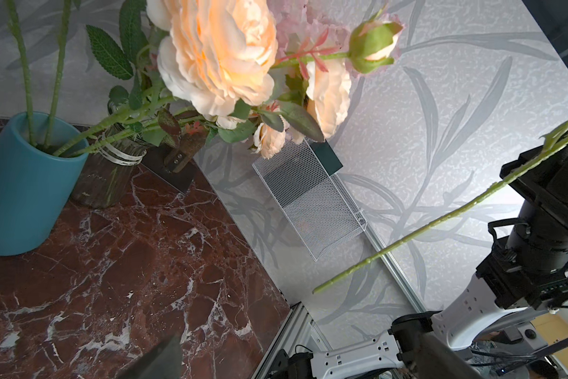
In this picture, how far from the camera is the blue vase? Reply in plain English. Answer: Along the camera's viewing axis, the blue vase is 28.9 cm out.
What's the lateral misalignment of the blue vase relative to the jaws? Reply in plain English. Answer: The side offset from the fingertips to the blue vase works out to 33.7 cm to the left.
